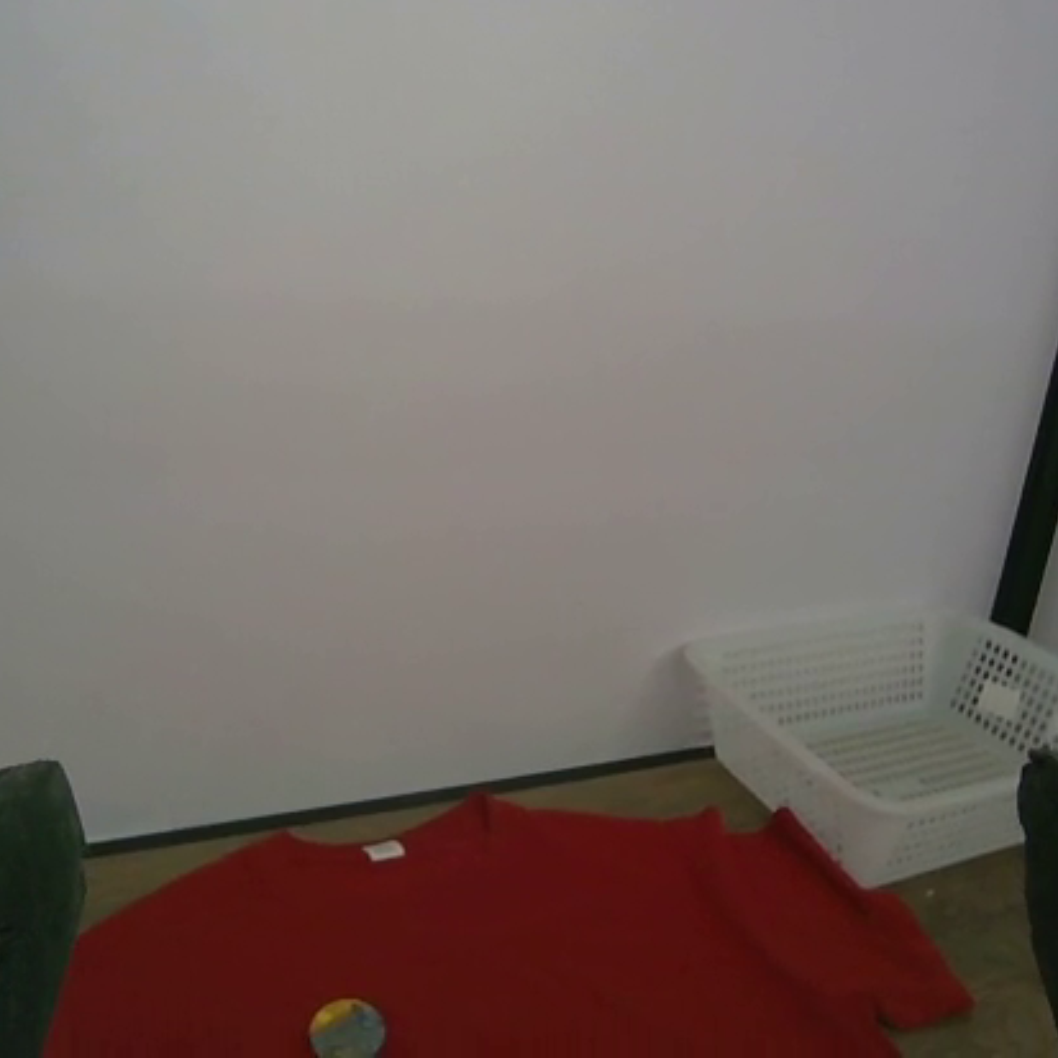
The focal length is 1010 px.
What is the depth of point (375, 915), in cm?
68.1
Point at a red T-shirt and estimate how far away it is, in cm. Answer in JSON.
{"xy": [505, 931], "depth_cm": 67.8}
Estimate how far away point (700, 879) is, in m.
0.741
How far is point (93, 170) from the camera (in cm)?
62.1
